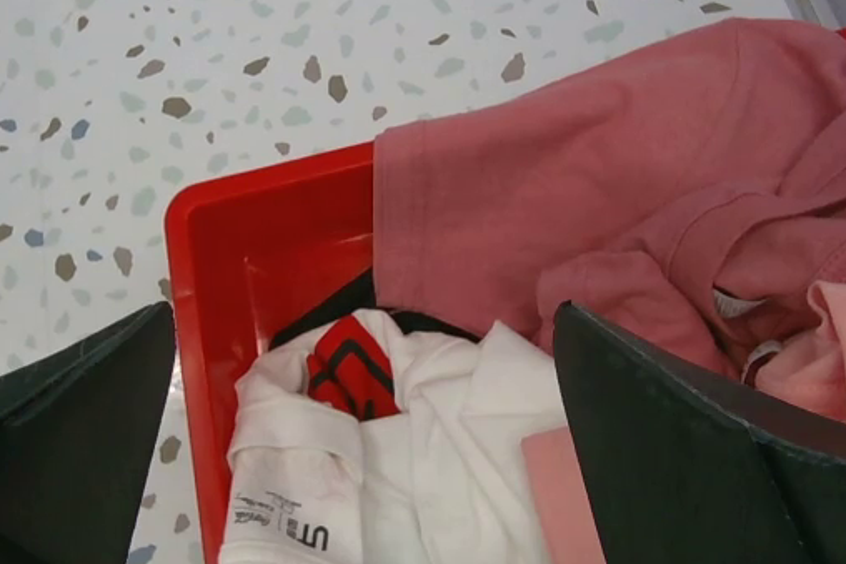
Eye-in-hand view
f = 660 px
Q1. with the salmon-pink t-shirt at (607, 200) as reference, is the white t-shirt at (405, 499) up or down in the image
A1. Down

Q2. So if the arm pushes the gripper 5 centimetres forward, do the fingertips end up past the white t-shirt at (405, 499) or not?
A2. Yes

Q3. The paler pink cloth at (840, 351) is the target. Which way does the salmon-pink t-shirt at (607, 200) have to move in the image to reach it, right or left?
A3. Right

Q4. Answer down or up: on screen, which way is the salmon-pink t-shirt at (607, 200) from the paler pink cloth at (840, 351)?
A4. Up

Q5. Which way, closer to the camera or farther from it, must the paler pink cloth at (840, 351) be carried to arrive at the salmon-pink t-shirt at (607, 200)?
A5. Farther

Q6. Someone wants to drag the white t-shirt at (405, 499) to the salmon-pink t-shirt at (607, 200). Do they drag it right or left in the picture?
A6. Right

